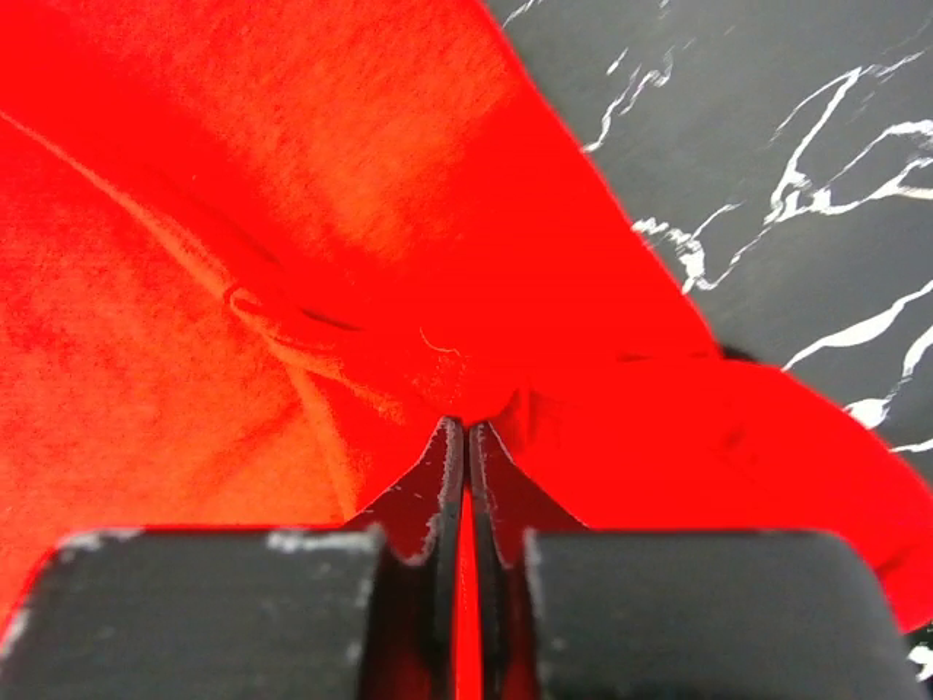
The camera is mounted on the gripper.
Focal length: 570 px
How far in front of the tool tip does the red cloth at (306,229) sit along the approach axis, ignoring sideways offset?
3.8 centimeters.
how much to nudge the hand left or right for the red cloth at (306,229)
Left: 4.0 centimeters.
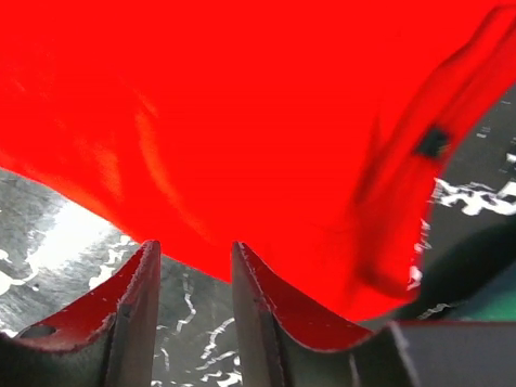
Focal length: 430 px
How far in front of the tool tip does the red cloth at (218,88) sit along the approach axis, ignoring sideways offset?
9.7 centimeters.
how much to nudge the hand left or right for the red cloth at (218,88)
Right: 1.2 centimeters.
